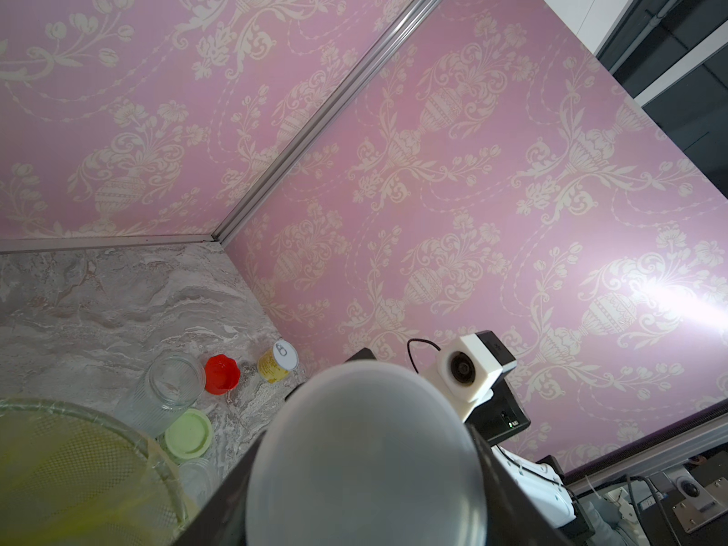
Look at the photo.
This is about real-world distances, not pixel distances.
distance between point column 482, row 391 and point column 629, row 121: 68.8 cm
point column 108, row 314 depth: 55.5 cm
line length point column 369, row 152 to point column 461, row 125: 22.4 cm
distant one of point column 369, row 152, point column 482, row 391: point column 369, row 152
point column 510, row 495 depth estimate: 6.7 cm
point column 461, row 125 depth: 69.3 cm
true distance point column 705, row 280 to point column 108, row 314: 111.8 cm
